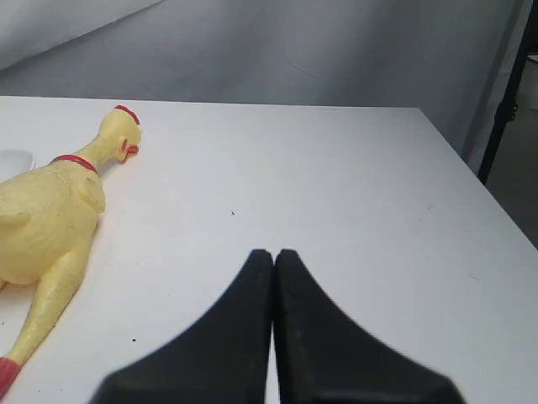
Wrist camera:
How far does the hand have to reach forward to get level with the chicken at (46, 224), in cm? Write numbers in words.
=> nineteen centimetres
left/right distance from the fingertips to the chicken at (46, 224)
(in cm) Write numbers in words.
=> left by seventeen centimetres
